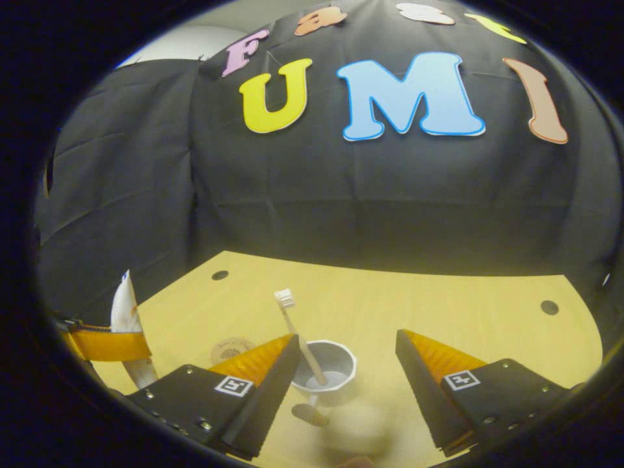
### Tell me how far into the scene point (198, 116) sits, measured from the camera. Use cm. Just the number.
73.6

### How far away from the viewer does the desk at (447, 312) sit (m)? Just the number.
0.297

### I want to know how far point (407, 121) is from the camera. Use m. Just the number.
0.395

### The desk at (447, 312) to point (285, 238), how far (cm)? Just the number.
56.7

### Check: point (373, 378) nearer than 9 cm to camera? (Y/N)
N

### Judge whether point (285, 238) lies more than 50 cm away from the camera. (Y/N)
Y

